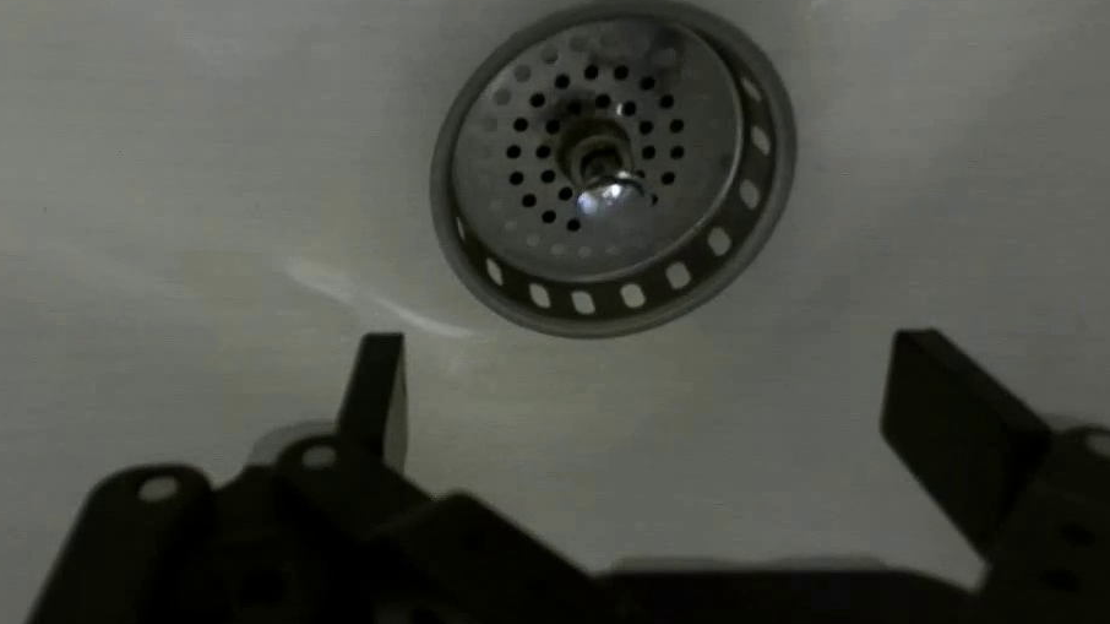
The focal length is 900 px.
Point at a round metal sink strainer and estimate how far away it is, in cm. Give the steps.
Position in the image: (616, 137)
Edges: (434, 169), (792, 169)
Apparent size = 792 − 434 = 358 px
True size ≈ 8.9 cm
Depth = focal length × true size / apparent size = 900 × 8.9 / 358 = 22.4 cm
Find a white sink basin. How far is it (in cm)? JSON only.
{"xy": [93, 33], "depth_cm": 21.1}
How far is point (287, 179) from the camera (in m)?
0.235
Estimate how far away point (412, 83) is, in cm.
22.3
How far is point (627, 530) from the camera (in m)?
0.287
